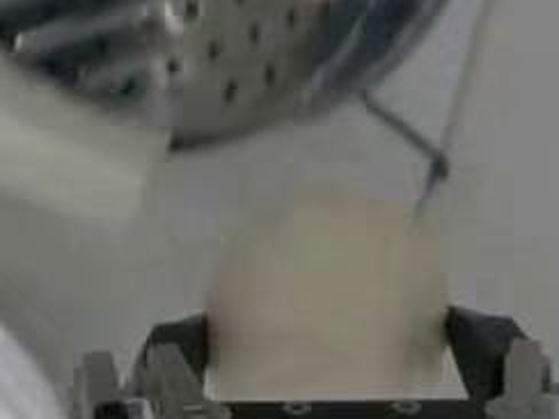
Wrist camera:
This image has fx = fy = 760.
Query: Can you tell how far pixel (287, 140) is from the camera? Answer in cm.
Result: 55.6
Query: Find the depth of pixel (246, 1). Answer in cm.
Result: 38.3
Query: distance camera pixel (340, 383)
Answer in cm.
Result: 22.5
Query: Estimate the extra distance from the camera to pixel (127, 62) compared with pixel (344, 358). Answer in cm.
Result: 12.9
